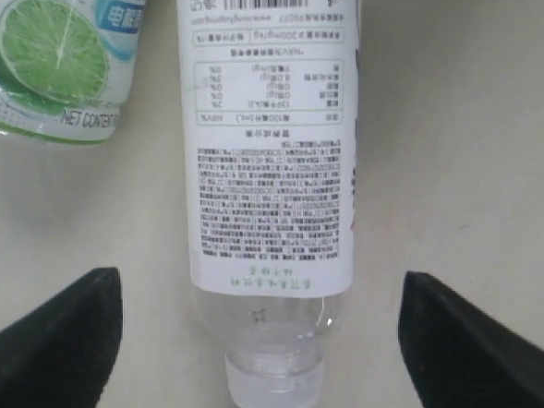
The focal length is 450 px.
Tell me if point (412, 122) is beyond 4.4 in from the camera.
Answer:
yes
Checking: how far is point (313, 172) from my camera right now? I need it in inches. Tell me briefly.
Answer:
Looking through the camera, point (313, 172) is about 5.7 in away.
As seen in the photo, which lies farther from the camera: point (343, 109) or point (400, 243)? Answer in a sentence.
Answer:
Depth comparison of point (343, 109) and point (400, 243): the farther is point (400, 243).
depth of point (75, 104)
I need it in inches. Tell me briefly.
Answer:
The scene depth at point (75, 104) is 6.1 in.
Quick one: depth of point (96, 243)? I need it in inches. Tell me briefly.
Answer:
The camera is separated from point (96, 243) by 9.0 in.
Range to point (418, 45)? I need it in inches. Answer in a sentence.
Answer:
The estimated depth of point (418, 45) from the camera is 7.5 in.
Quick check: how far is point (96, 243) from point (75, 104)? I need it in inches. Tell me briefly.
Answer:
From point (96, 243) to point (75, 104) it is 3.6 in.
